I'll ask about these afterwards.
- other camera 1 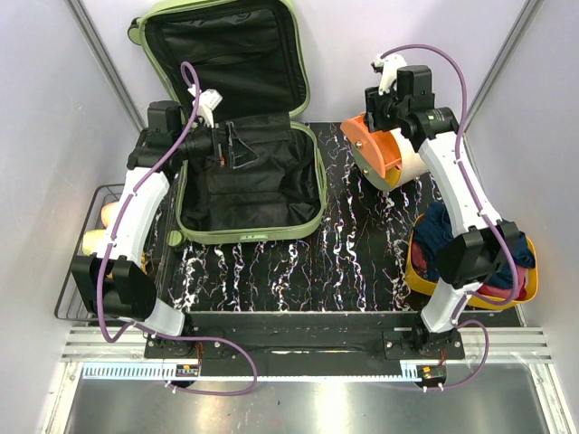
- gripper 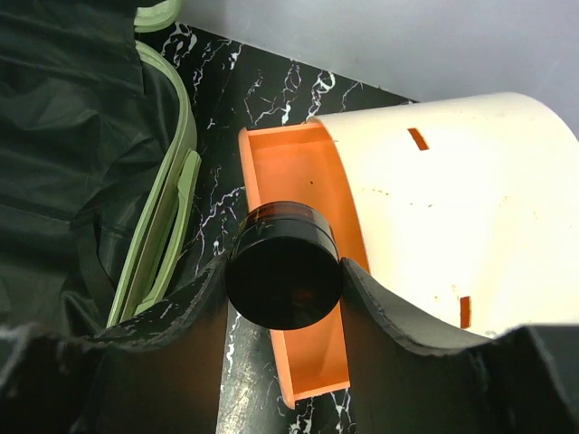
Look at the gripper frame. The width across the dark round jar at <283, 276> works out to 4.1 centimetres.
